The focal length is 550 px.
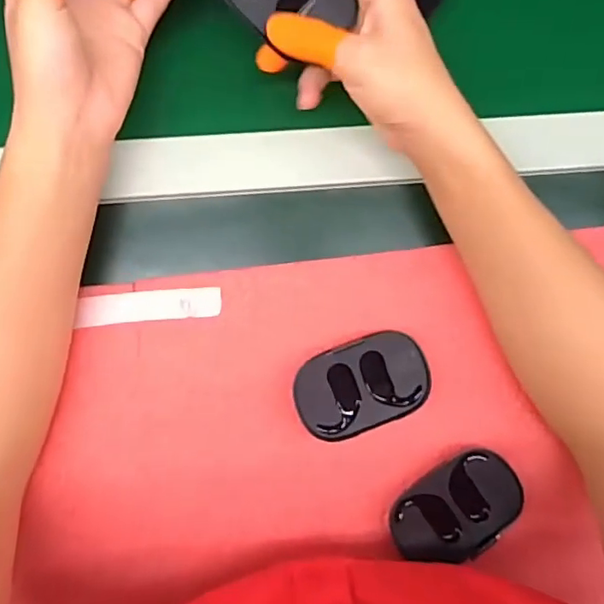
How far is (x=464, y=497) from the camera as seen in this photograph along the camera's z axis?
37.1 cm

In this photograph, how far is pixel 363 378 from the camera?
36.6 centimetres

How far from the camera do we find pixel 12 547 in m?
0.322

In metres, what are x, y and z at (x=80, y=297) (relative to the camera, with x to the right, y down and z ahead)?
(-0.145, -0.004, 0.361)

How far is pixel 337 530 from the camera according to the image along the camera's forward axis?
37.1 centimetres

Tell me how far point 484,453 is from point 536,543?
0.071m

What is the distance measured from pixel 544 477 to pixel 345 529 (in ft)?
0.450

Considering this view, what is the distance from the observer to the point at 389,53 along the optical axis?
29.2 centimetres

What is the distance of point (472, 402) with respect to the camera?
15.15 inches

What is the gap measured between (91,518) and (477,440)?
0.871ft

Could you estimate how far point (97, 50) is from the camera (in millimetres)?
321

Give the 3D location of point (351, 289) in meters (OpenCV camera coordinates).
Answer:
(0.033, -0.009, 0.371)

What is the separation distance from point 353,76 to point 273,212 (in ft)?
1.244

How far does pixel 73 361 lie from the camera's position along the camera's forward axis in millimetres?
367

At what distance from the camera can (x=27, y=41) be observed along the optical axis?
11.39 inches

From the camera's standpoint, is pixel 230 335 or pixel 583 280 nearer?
pixel 583 280

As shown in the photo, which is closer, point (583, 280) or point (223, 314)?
point (583, 280)

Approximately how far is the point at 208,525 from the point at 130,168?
249 mm

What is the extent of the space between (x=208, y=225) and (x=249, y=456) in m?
0.347

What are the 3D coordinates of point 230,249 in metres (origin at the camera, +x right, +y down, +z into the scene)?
(-0.088, -0.065, 0.673)
